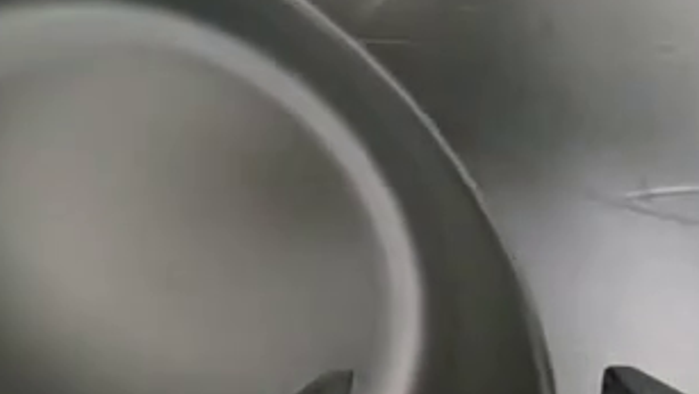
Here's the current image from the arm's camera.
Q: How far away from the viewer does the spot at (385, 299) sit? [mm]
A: It's about 161 mm away.
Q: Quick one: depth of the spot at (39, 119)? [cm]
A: That's 15.2 cm.
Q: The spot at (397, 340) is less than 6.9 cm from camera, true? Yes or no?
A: no
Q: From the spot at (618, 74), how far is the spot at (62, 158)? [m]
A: Close to 0.113 m.
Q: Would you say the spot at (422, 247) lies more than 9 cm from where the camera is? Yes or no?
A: yes
